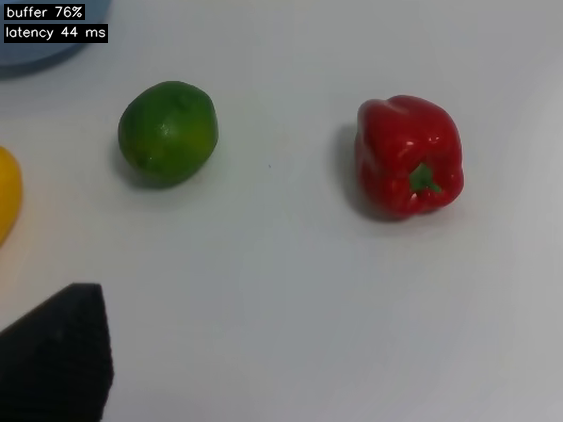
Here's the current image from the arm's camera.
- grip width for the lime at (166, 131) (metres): 0.07
